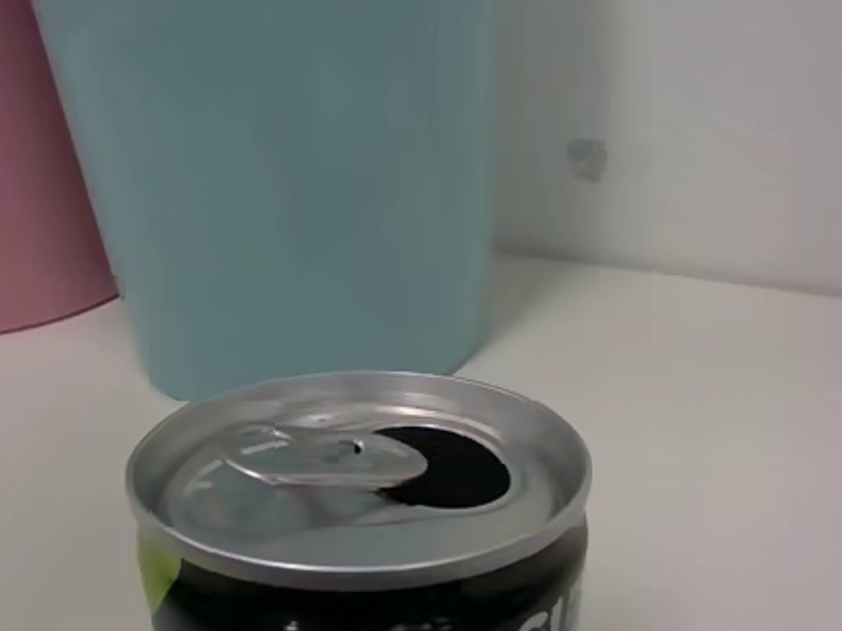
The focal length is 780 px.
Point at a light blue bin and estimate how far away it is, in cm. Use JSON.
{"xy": [272, 61], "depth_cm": 21.3}
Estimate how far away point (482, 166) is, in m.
0.276
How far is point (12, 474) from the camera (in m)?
0.269
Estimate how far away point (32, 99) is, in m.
0.311
